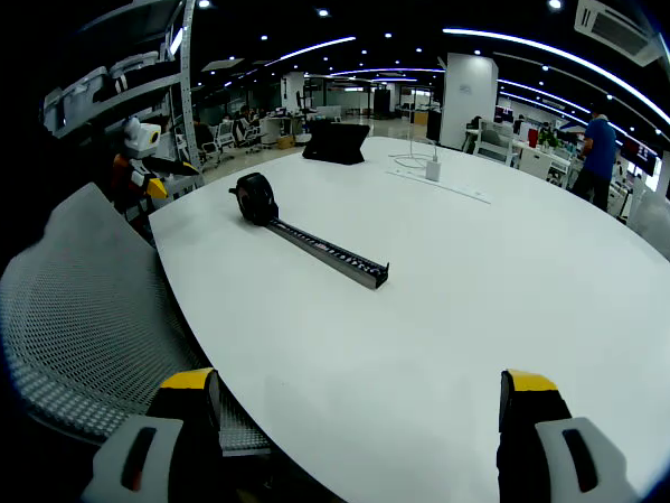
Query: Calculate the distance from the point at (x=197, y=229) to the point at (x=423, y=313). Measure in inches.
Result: roughly 17.2in
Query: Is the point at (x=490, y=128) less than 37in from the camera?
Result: no
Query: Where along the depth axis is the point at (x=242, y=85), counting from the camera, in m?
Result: The point at (x=242, y=85) sits about 5.181m away.
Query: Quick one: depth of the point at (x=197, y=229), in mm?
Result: Somewhere near 427mm.
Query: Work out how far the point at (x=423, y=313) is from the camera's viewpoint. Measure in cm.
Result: 23.4cm, roughly.
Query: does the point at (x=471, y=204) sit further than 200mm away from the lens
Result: yes
